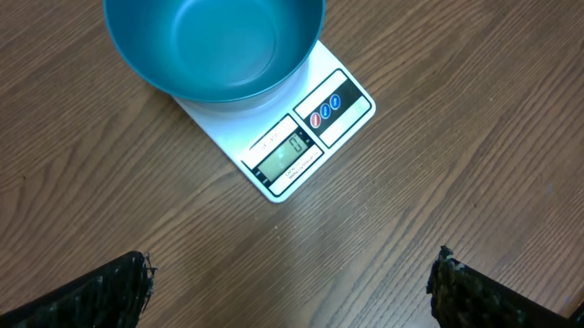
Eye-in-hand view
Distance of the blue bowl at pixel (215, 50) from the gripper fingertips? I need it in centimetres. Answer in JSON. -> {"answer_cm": 24.9}
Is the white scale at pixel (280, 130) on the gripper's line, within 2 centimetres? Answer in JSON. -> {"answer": false}
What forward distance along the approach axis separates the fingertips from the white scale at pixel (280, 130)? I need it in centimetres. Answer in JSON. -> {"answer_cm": 21.3}
